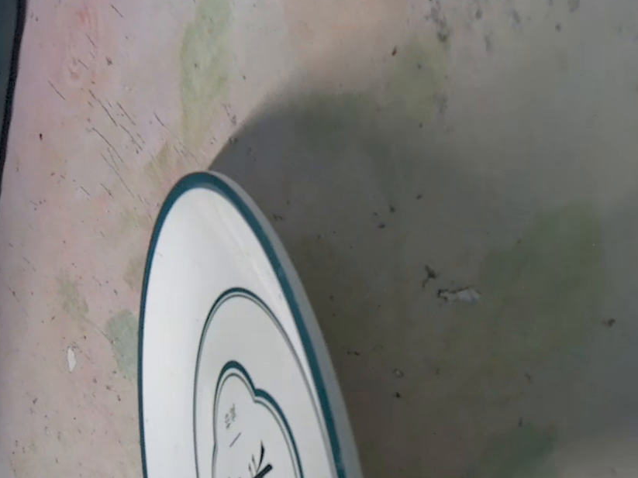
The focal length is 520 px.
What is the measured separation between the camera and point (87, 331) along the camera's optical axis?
0.269 metres

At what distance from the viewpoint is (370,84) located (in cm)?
15.0

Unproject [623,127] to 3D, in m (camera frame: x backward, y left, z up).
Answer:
(-0.107, -0.063, 0.021)

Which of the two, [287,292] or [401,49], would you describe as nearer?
[287,292]

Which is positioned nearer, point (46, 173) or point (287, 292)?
point (287, 292)

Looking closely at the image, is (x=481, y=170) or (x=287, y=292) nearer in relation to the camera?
(x=287, y=292)

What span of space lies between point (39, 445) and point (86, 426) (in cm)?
6.8

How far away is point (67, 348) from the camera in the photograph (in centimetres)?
28.5

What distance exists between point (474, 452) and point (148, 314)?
0.127m

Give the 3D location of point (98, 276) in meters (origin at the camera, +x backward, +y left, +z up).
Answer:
(-0.258, 0.103, -0.019)

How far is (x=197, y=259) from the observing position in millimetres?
169

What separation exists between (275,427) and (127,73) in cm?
15.5

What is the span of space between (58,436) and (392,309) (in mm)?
246

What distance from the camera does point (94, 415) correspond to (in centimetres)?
26.7

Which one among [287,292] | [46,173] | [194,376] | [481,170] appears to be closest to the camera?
[287,292]

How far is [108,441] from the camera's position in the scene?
0.259 m

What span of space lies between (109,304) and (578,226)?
0.211 m

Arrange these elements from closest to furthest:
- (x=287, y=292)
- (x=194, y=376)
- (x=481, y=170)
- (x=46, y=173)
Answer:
(x=287, y=292), (x=481, y=170), (x=194, y=376), (x=46, y=173)

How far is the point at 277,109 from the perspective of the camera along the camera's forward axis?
0.175 m

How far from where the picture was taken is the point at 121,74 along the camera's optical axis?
0.779 ft

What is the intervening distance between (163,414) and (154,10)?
14.3 centimetres

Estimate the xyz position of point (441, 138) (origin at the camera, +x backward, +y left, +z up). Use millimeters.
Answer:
(-135, -31, 22)

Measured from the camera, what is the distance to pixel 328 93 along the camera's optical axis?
161mm
